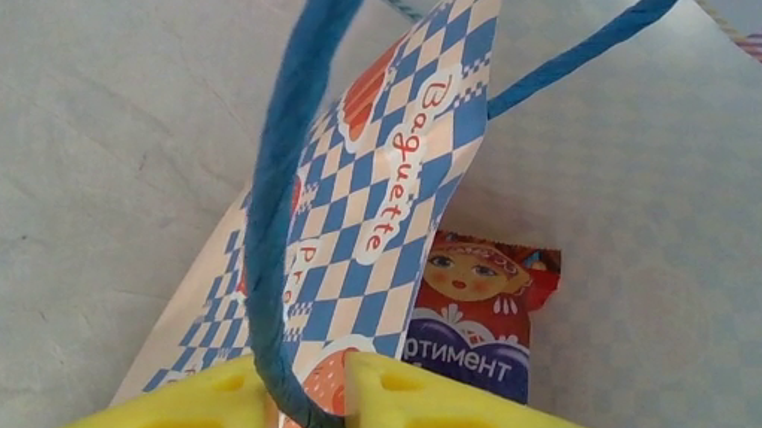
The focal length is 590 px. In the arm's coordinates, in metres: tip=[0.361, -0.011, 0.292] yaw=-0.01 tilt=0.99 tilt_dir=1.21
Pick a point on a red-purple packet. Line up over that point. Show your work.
Red-purple packet: at (483, 310)
Where the gripper would land: (70, 425)
Gap right in the picture ≈ 0.163 m
Gap up in the picture ≈ 0.049 m
Picture right, in the arm's axes = (cos(yaw), sin(yaw)) = (cos(-0.01), sin(-0.01)) = (1.000, -0.010)
Picture up, in the arm's axes = (-sin(yaw), cos(yaw)) = (0.010, 1.000)
Move = gap right × picture right + gap up × picture up = 0.163 × (1.000, -0.010) + 0.049 × (0.010, 1.000) = (0.163, 0.047) m
Goal = tip + move = (0.361, -0.011) + (0.163, 0.047) = (0.524, 0.036) m
Distance to move = √(0.163² + 0.047²) = 0.170 m
Already lined up (within 0.02 m)? 0.170 ≥ 0.02, so no
